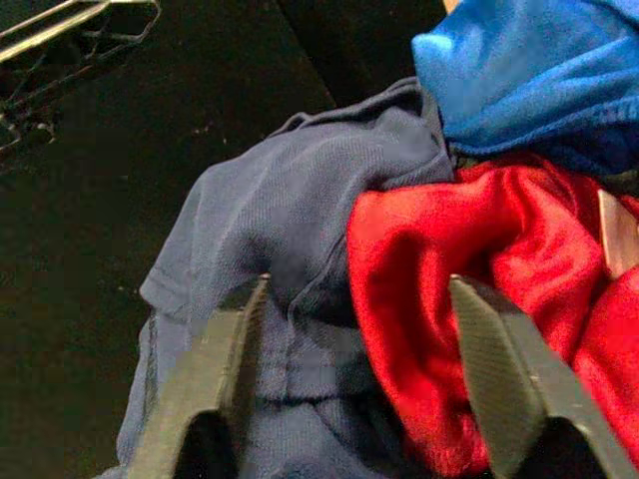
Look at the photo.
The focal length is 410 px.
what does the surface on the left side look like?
dark, nearly black
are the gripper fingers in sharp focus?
no, they're blurry
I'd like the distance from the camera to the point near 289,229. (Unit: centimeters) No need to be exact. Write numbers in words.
Thirteen centimetres
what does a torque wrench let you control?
how tight a fastener gets
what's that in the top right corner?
bright blue fabric
